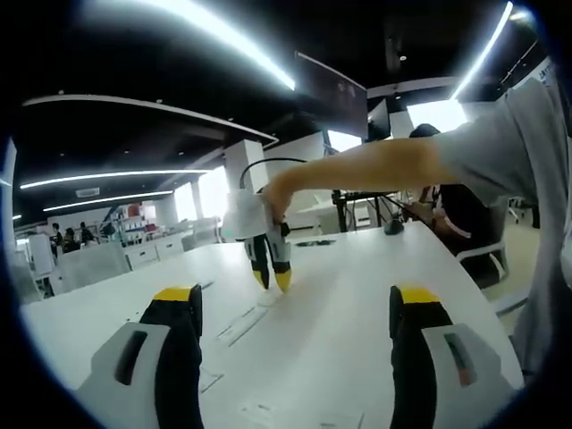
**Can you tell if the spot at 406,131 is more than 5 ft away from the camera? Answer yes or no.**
yes

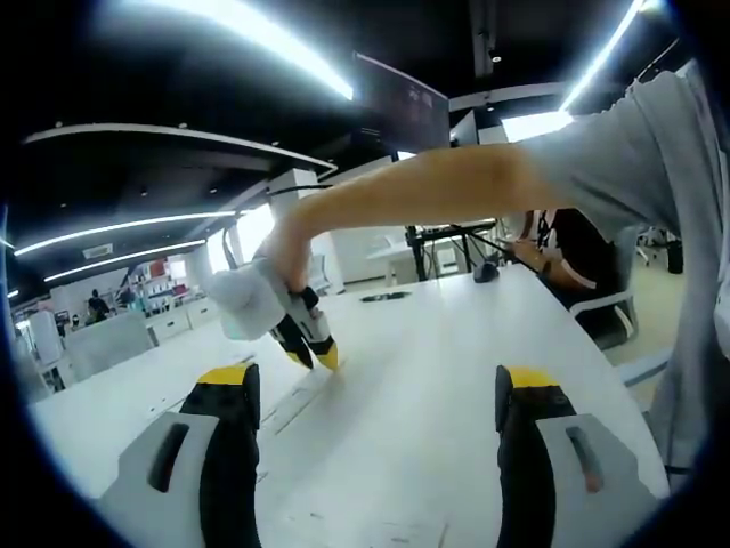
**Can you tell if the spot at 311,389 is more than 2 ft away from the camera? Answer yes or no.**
no

